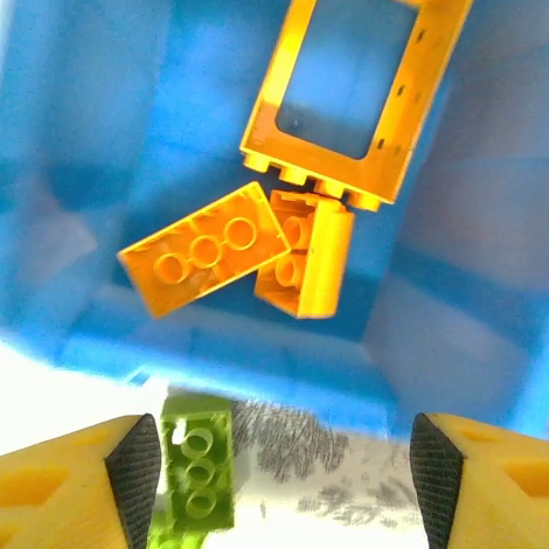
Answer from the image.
### is it lined up with the blue bin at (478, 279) within 29 mm or not
No

### Do we move right or left to line up with the small orange lego at (231, 236)?
left

### In the camera on the hand, the small orange lego at (231, 236) is how much up or down from the gripper center line in mm?
2 up

### What forward distance along the tool axis separates the fingertips from the small orange lego at (231, 236) in mm?
106

